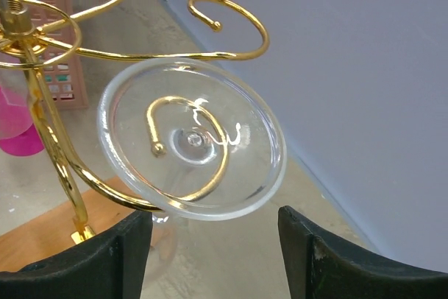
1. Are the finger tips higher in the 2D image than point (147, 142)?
no
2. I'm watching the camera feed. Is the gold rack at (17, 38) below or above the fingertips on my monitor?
above
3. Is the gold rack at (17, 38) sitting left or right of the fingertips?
left
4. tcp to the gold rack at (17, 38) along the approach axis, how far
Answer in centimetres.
5.9 centimetres
